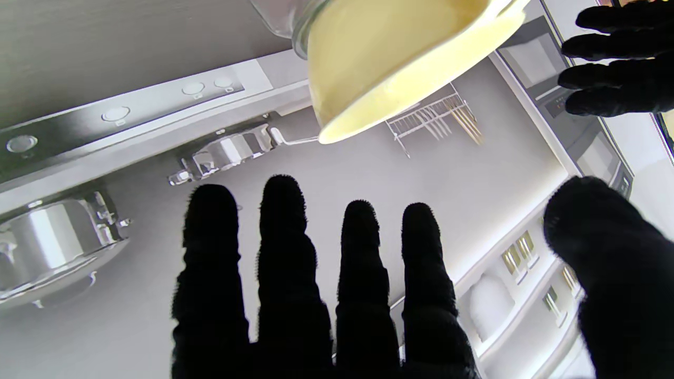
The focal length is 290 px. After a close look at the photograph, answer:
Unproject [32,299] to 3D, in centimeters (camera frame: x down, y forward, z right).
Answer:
(12.5, 31.1, -34.4)

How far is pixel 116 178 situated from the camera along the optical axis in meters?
0.36

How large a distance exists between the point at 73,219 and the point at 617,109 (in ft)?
1.78

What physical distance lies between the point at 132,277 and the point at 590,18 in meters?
0.54

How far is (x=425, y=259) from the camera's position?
11.1cm

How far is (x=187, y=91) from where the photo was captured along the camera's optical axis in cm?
41.5

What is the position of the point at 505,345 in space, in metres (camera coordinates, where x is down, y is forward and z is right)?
(0.280, 0.504, 0.285)

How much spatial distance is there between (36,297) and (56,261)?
0.131 feet

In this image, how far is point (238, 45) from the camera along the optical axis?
39.9 cm

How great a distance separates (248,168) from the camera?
41.3cm

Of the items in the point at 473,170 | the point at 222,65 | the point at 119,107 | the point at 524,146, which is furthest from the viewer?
the point at 524,146

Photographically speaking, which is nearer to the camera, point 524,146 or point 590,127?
point 524,146

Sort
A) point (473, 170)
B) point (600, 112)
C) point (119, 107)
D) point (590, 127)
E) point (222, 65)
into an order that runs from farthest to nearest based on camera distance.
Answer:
1. point (590, 127)
2. point (473, 170)
3. point (222, 65)
4. point (119, 107)
5. point (600, 112)

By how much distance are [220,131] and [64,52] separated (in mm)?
175

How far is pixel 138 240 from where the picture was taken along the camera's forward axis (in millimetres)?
354

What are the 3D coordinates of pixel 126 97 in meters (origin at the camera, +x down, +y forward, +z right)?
(-0.122, 0.387, -0.296)

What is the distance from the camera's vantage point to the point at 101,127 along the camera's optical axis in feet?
1.21

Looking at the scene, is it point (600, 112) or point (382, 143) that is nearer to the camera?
point (600, 112)

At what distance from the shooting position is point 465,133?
0.57 meters

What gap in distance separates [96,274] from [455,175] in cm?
55.3

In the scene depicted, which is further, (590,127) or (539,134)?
(590,127)

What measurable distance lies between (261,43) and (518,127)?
573 millimetres

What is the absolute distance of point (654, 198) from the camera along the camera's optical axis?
88.2 cm
